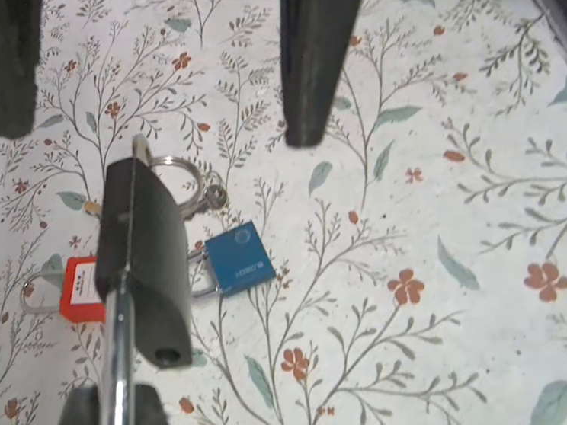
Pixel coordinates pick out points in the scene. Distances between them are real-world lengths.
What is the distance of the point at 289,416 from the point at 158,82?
270 mm

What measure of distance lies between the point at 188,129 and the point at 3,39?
32.6 cm

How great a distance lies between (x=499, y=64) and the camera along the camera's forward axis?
1.294ft

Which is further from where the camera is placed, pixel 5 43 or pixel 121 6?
pixel 121 6

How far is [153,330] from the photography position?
0.110m

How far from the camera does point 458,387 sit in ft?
1.013

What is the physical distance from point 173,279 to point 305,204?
0.262m

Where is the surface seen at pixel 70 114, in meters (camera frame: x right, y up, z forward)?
(-0.198, 0.083, 0.447)

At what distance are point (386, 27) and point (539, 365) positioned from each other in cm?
23.4

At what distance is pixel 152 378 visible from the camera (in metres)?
0.326

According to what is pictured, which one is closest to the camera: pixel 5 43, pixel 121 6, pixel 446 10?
pixel 5 43

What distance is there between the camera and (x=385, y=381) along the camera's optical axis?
1.028 feet

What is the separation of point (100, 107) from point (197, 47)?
104 millimetres

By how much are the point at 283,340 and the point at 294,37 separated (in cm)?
24.5

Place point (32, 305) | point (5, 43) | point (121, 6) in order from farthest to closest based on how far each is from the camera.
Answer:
1. point (121, 6)
2. point (32, 305)
3. point (5, 43)

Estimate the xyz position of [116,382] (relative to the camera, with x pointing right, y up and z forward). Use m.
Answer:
(-0.028, -0.027, 0.086)

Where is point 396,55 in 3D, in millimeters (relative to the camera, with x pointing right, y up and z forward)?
(78, 110, 413)

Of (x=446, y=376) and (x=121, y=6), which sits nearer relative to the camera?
(x=446, y=376)

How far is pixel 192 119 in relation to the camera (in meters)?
0.416

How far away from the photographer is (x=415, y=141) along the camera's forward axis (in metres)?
0.377

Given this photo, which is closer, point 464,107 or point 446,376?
point 446,376

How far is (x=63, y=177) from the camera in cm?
41.1

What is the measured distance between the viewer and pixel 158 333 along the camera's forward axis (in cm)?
11.1
